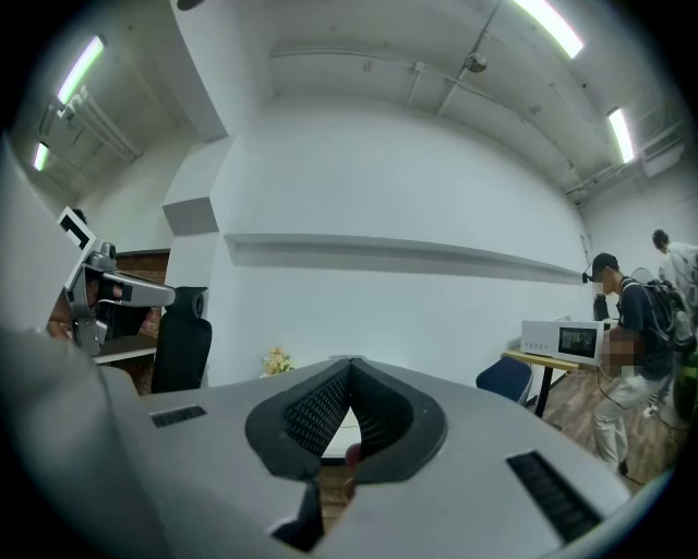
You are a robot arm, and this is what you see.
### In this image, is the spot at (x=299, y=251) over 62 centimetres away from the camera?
yep

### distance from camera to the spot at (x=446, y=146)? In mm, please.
1068 millimetres

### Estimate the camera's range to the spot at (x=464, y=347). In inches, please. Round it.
37 inches

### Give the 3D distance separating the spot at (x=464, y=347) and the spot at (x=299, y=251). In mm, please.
1261 millimetres

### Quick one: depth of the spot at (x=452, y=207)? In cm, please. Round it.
94 centimetres

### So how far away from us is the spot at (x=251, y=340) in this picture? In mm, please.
862 millimetres

